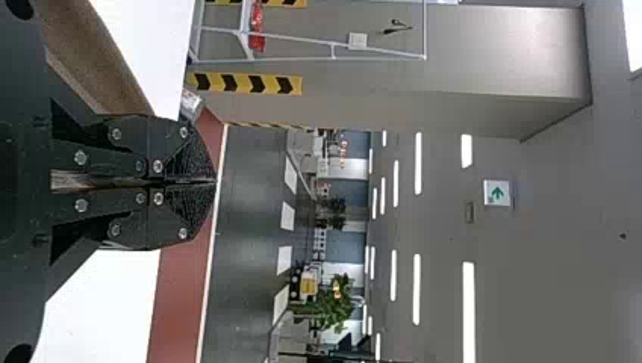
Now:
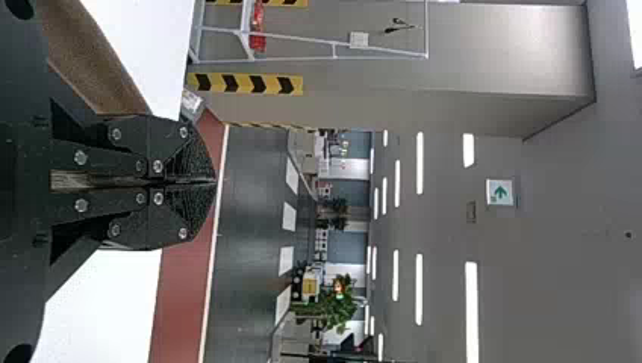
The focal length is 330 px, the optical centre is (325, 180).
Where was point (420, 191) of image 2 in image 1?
[418, 191]
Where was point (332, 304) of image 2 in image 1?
[330, 304]
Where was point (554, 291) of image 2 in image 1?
[551, 291]
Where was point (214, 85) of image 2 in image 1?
[213, 85]
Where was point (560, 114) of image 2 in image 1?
[558, 115]
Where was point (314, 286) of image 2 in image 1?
[312, 286]
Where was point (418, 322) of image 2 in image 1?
[416, 322]
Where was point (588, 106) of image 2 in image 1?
[585, 108]
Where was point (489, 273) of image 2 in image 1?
[486, 272]
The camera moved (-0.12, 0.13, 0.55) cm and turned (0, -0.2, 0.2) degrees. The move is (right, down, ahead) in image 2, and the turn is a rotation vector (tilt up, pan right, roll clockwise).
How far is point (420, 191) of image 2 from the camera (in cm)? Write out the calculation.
In image 1: (418, 191)
Lens distortion: small
Corrected for the turn = (418, 191) rotated by (0, 0.2, -0.2) degrees = (419, 191)
Disparity in x = 419 - 420 = -1 px, too small to triangulate
Estimated depth: about 651.1 cm
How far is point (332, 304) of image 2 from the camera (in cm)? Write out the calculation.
In image 1: (330, 304)
Lens distortion: small
Corrected for the turn = (330, 304) rotated by (0, 0.2, -0.2) degrees = (332, 304)
Disparity in x = 332 - 332 = 0 px, too small to triangulate
Estimated depth: about 853.2 cm
